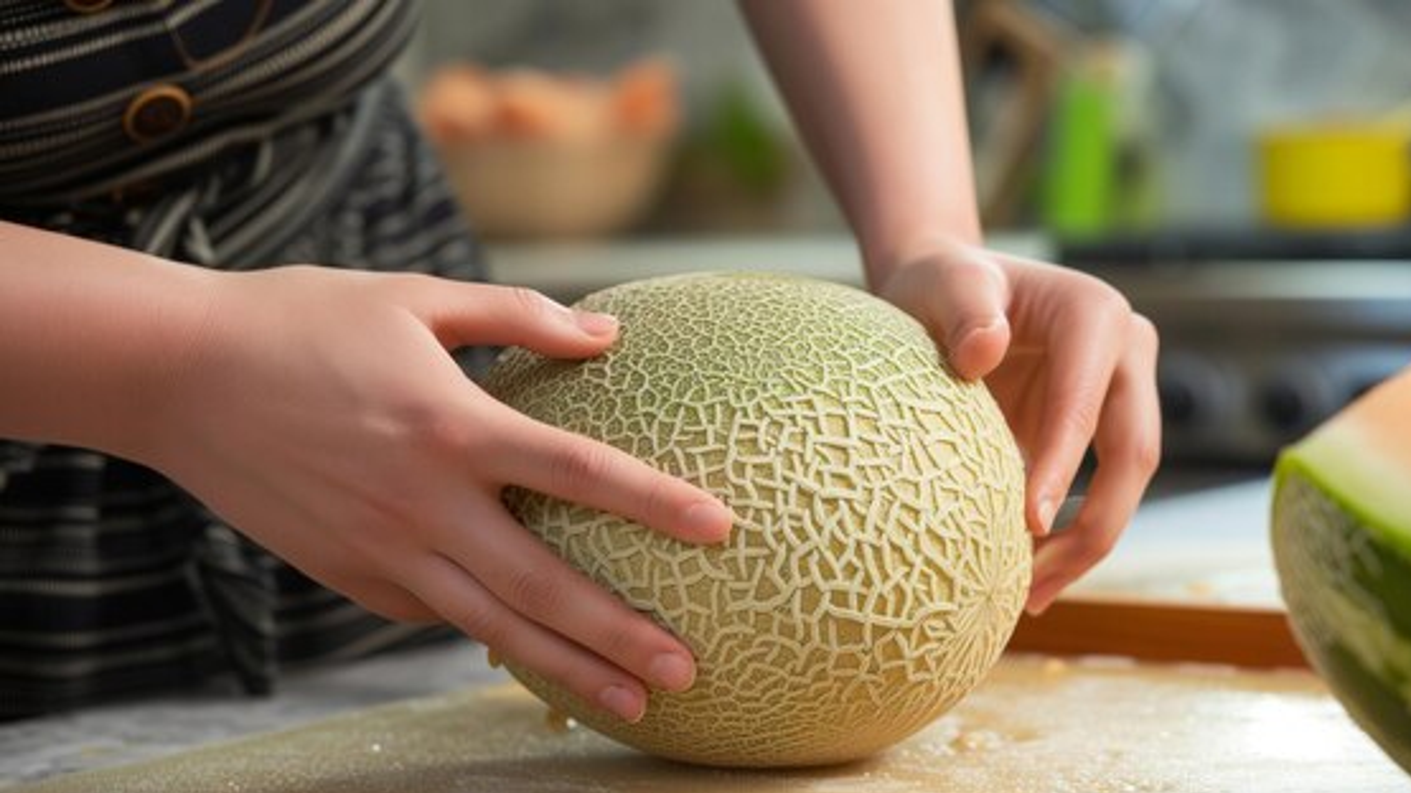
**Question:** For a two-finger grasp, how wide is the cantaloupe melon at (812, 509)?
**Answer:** Close to 160 millimeters.

